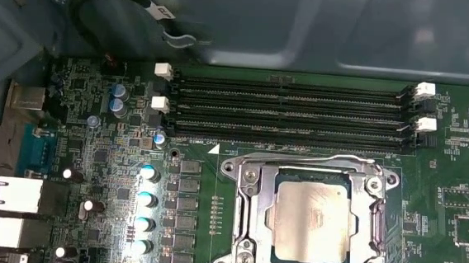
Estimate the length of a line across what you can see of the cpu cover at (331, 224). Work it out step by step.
Actual span ≈ 8.2 cm
Opposite edges: (234, 223), (384, 226)
Span in the image = √((384 - 234)² + (226 - 223)²) = 150 px
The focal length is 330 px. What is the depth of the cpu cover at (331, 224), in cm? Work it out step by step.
Distance from the camera = focal length · actual span / span in the image = 330 · 8.2 / 150 = 18.0 cm
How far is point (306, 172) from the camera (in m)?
0.185
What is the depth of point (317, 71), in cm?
19.9
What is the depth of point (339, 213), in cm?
17.7
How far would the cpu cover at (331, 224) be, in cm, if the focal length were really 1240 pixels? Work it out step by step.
Distance from the camera = focal length · actual span / span in the image = 1240 · 8.2 / 150 = 67.8 cm
